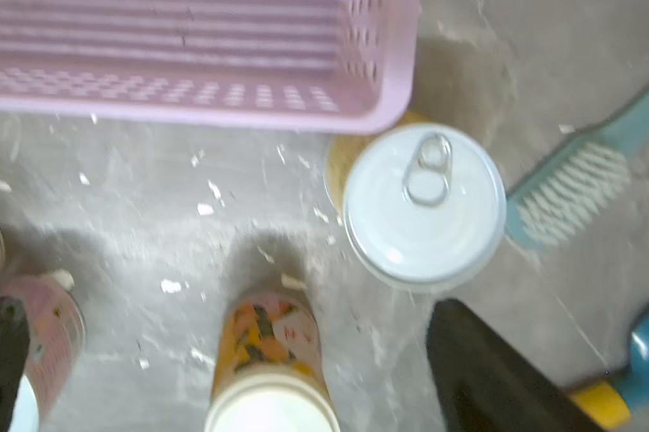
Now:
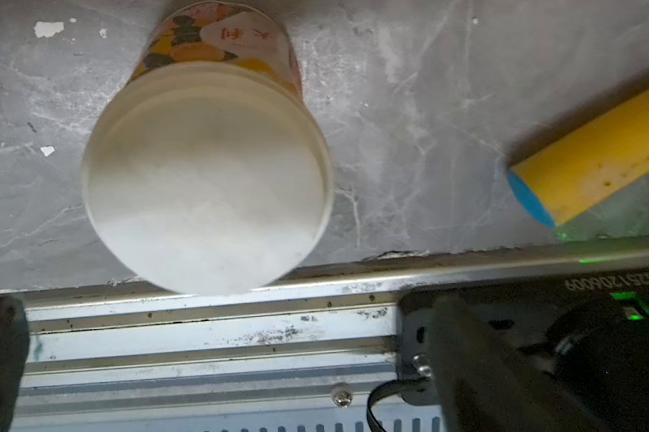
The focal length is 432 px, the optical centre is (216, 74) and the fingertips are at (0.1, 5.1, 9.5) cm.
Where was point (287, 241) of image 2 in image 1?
out of view
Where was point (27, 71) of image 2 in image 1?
[149, 309]
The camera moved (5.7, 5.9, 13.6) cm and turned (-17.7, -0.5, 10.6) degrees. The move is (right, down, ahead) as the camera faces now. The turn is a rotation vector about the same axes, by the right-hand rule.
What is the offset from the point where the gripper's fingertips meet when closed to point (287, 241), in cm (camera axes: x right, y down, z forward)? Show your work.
In image 1: out of view, so can't triangulate
Depth ≈ 11.6 cm
Right of the camera ≈ 1.9 cm
Down from the camera ≈ 4.2 cm
From the fingertips = (right, down, depth) - fingertips = (1.9, 4.2, 11.6) - (0.1, 5.1, 9.5) = (1.8, -0.9, 2.1) cm
Between the fingers? no
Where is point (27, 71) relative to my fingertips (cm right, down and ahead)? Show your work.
In image 1: (149, 309)
Lens distortion: small
Corrected for the turn = (149, 309) rotated by (17.7, 0.5, -10.6) degrees = (188, 164)
Disparity in x = 188 - 27 = 161 px
Pixels from centre = 188 - 216 = -28 px
Depth = (focal length × move right - pixels from centre × move ahead) / disparity = (432 × 5.7 - (-28) × 13.6) / 161 = (2462.4 - (-380.8)) / 161 = 2843.2 / 161 = 17.7 cm
Right of the camera = (x - centre x) × depth / focal length = (27 - 216) × 17.7 / 432 = -7.7 cm
Down from the camera = (y - centre y) × depth / focal length = (71 - 74) × 17.7 / 432 = -0.1 cm
From the fingertips = (right, down, depth) - fingertips = (-7.7, -0.1, 17.7) - (0.1, 5.1, 9.5) = (-7.8, -5.2, 8.2) cm
Between the fingers? no
